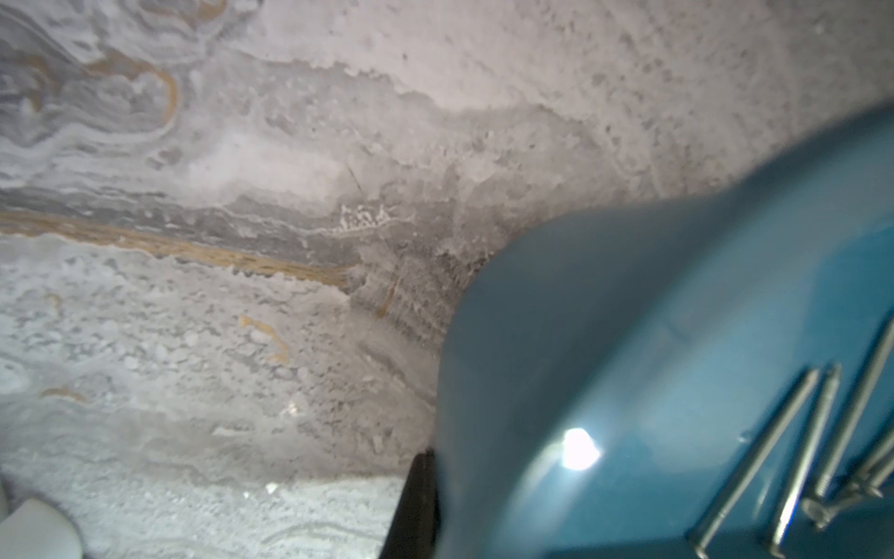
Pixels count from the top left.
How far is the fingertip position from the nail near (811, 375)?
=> The fingertips are 12.6 centimetres from the nail near (811, 375).
